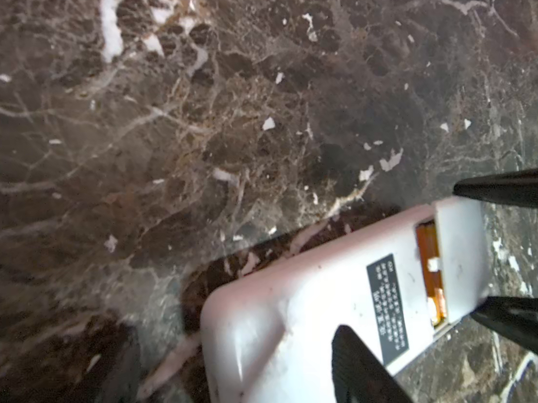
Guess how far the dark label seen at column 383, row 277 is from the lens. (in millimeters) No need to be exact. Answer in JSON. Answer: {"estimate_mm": 130}
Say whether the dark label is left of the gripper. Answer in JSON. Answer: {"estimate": false}
